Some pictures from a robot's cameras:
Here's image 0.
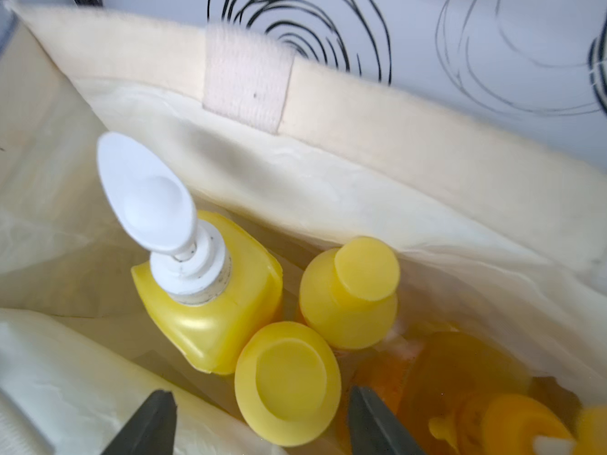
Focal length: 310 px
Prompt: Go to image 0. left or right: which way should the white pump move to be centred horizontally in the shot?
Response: right

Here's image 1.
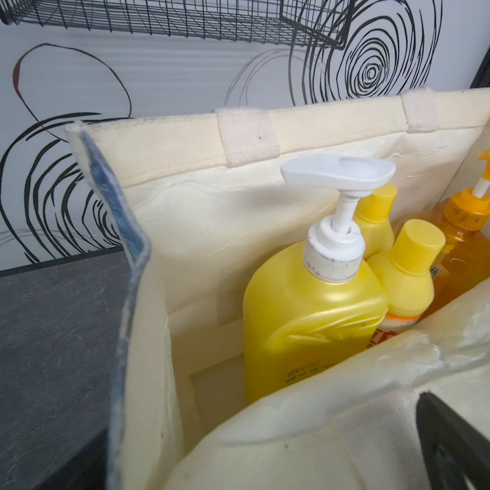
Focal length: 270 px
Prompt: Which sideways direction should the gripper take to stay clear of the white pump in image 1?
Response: left

